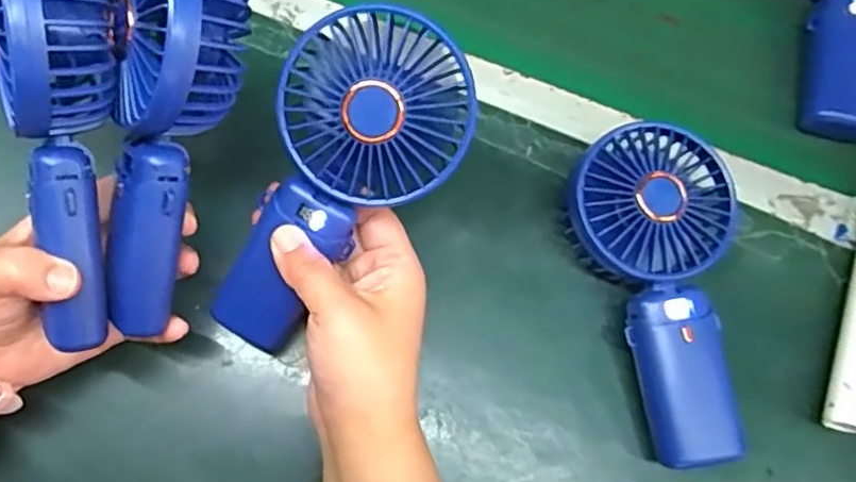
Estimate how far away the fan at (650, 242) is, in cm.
37.4
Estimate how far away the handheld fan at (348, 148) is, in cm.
32.7
